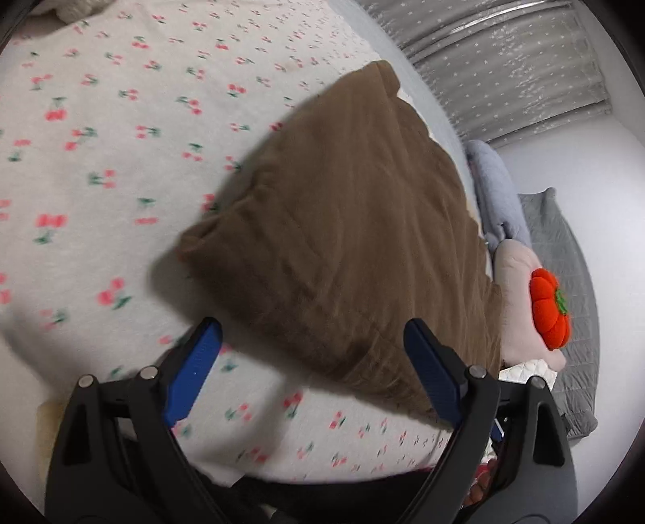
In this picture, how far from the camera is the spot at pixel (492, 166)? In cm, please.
The camera is 95.4cm from the spot at pixel (492, 166).
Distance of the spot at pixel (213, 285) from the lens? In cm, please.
Looks like 9.3cm.
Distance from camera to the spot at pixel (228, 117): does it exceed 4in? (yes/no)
Yes.
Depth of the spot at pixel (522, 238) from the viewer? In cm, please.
It's about 77.2cm away.
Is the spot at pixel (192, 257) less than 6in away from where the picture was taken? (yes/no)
Yes.
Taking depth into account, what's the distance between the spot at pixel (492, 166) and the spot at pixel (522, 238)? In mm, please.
The distance is about 422mm.
